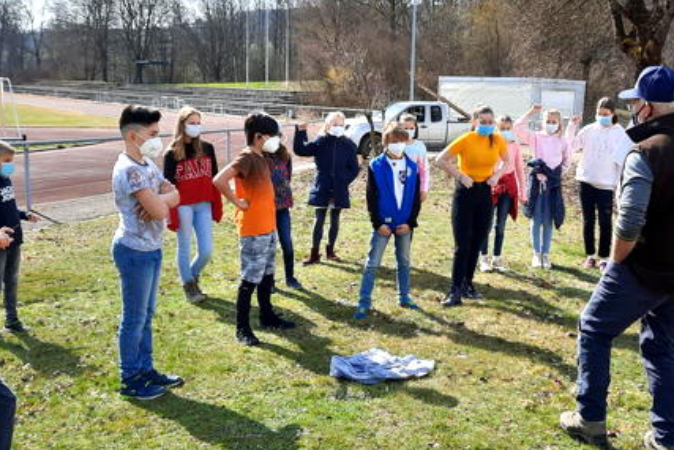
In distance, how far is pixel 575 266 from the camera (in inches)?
348

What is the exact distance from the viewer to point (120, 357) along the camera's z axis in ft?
15.7

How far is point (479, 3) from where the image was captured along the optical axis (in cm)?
4723

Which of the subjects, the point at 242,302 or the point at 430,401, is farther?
the point at 242,302

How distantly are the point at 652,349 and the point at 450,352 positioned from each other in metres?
2.00

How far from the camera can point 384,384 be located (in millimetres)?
5124

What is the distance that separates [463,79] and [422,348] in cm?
2458

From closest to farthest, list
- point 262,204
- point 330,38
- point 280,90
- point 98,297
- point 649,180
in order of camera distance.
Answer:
point 649,180 → point 262,204 → point 98,297 → point 330,38 → point 280,90

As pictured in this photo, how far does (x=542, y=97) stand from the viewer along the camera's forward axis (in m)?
28.8

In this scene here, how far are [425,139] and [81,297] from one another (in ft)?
63.9

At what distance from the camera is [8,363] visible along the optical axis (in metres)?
5.46

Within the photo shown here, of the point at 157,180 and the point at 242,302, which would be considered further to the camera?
the point at 242,302

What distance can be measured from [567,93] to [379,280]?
2425 centimetres

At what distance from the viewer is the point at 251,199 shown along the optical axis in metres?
5.74

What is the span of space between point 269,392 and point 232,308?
6.52ft

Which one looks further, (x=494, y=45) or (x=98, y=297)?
(x=494, y=45)

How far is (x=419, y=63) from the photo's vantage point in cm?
4775

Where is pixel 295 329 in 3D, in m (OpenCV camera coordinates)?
(-0.38, 0.95, 6.32)

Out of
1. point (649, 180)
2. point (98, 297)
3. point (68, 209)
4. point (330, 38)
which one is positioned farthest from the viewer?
point (330, 38)

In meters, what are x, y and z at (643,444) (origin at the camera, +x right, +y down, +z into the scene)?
(1.89, 1.35, 4.32)

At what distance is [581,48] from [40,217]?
86.2 ft

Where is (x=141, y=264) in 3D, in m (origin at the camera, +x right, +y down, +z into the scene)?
(-1.30, 0.26, 4.55)

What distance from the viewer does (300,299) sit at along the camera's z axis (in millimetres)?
7260
